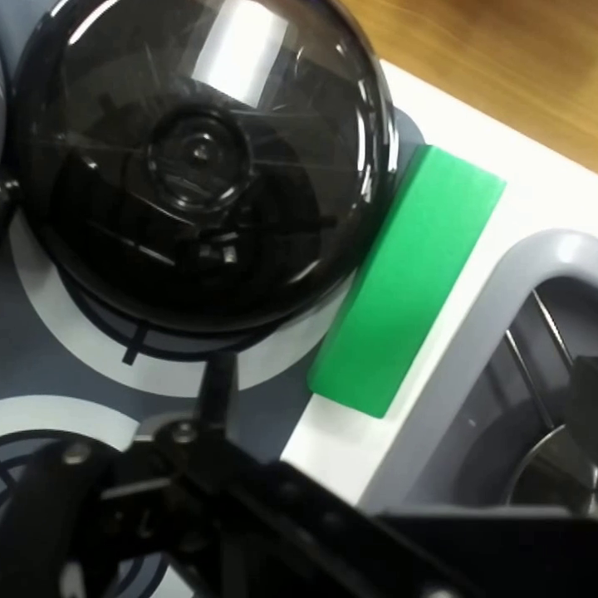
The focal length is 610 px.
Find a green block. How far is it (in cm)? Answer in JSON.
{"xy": [409, 283], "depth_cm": 19.9}
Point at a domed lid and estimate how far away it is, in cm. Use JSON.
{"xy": [119, 208], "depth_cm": 19.1}
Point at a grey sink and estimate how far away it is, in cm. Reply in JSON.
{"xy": [483, 340], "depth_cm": 22.0}
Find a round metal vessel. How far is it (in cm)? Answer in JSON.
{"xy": [550, 470], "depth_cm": 30.5}
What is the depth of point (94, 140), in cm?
18.4
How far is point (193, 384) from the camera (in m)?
0.22
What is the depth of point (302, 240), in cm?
19.9
